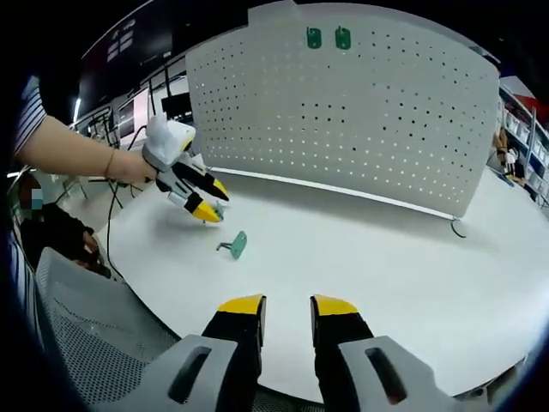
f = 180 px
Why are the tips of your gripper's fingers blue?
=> They aren't blue; the tips of your gripper's fingers are yellow.
For my depth test, please say which of the spot at pixel (179, 81) and the spot at pixel (374, 241) is the farther object.
=> spot at pixel (179, 81)
camera to the spot at pixel (317, 102) distance pls
Answer in centimeters. Number only.
=> 28.5
Report the point-to-point distance between the pegboard at (360, 112) and the spot at pixel (384, 115). Answer in centimeters. Number only.
=> 4.4
Estimate the camera's range to the pegboard at (360, 112). Answer in centimeters. Number only.
=> 26.3
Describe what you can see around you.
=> A white table stretches out in front of your gripper, with a pale perforated board standing along its far side and two green pieces near the board's top. A person's arm reaches in from the left with a white and black gripper that has yellow tips, near a green piece lying on the table. Chairs and shelving are visible in the room beyond.
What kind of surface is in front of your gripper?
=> A smooth white tabletop.
